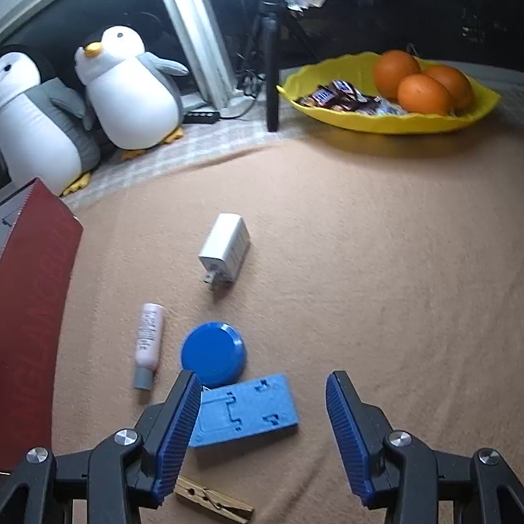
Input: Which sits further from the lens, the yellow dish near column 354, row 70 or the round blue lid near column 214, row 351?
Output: yellow dish
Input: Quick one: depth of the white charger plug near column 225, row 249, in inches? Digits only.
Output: 9.7
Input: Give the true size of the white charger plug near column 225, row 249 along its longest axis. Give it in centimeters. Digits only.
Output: 6.5
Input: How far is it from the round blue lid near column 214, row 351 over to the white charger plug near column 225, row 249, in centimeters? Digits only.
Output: 8.1
